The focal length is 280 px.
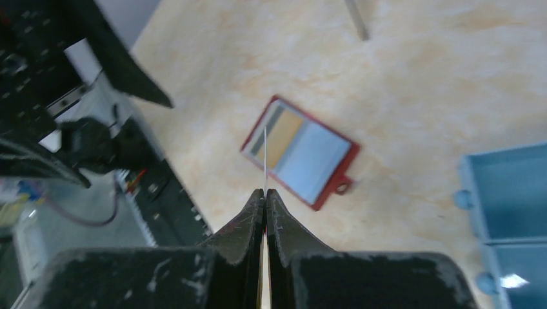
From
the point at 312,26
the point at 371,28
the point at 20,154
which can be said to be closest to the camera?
the point at 20,154

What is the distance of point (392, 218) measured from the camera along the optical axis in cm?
32.7

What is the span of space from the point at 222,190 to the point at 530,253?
386 millimetres

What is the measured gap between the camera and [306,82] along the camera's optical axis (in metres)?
0.409

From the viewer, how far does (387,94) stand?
13.70 inches

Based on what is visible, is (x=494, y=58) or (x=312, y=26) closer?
(x=494, y=58)

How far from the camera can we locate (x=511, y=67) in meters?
0.289

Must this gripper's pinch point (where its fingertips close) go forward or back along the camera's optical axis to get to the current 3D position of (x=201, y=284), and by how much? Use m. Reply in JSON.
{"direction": "back", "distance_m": 0.118}

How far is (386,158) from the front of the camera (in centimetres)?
33.9

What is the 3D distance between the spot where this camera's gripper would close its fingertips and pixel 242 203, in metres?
0.296

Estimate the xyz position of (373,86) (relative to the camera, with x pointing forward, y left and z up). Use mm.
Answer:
(358, -129, 90)

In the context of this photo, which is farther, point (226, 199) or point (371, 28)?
point (226, 199)

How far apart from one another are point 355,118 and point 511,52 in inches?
6.78

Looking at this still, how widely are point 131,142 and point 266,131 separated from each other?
29.3cm

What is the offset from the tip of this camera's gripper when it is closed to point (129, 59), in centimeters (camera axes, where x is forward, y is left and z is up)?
(8.5, 11.7, 10.2)

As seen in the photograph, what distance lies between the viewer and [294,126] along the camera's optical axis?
40.1cm

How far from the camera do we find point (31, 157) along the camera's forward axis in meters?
0.186

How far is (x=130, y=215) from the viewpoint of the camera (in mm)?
563

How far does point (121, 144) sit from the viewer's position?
0.518m

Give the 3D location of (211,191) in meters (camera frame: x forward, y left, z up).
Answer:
(0.473, 0.106, -0.060)

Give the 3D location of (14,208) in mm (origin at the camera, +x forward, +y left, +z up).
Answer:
(756, 710, -144)

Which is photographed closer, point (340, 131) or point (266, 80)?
point (340, 131)

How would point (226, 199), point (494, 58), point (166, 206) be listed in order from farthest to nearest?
point (166, 206) → point (226, 199) → point (494, 58)

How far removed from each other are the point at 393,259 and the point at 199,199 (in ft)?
1.563

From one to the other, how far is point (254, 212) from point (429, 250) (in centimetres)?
27.8

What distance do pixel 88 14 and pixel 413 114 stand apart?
338 mm

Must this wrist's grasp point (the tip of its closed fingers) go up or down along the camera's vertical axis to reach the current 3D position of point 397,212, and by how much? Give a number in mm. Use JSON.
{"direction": "down", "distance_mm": 46}
